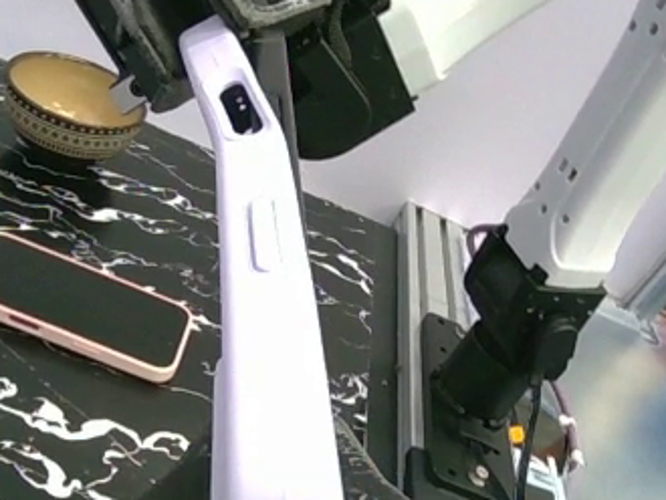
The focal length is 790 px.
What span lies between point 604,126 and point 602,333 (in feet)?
1.37

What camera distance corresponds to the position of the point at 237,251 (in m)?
0.11

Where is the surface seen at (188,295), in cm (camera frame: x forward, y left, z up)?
(58.3, 10.8, -3.4)

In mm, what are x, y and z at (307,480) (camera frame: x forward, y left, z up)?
(74, 2, -22)

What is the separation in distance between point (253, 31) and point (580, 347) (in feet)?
2.25

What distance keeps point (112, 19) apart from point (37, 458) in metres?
0.27

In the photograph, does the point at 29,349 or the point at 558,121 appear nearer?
the point at 29,349

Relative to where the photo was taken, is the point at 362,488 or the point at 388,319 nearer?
the point at 362,488

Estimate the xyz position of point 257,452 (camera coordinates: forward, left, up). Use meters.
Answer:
(0.077, 0.008, -0.020)

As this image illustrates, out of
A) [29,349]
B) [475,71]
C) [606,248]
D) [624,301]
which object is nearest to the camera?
[29,349]

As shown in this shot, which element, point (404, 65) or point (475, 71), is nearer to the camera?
point (404, 65)

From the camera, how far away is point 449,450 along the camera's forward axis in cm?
55.1

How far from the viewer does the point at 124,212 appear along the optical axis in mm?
632

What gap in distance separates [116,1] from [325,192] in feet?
2.31

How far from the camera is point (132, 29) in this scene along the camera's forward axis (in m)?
0.18

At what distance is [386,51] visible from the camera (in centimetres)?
35.2

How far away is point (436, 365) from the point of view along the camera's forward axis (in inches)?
24.74

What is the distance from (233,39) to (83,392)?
1.139 feet

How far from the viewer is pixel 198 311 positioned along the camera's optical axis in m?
0.57

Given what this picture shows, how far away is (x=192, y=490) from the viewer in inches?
3.84

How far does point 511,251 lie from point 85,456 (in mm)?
305

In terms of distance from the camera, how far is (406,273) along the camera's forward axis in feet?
2.51

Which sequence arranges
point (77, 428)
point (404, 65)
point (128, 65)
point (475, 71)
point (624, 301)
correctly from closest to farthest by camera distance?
1. point (128, 65)
2. point (404, 65)
3. point (77, 428)
4. point (475, 71)
5. point (624, 301)
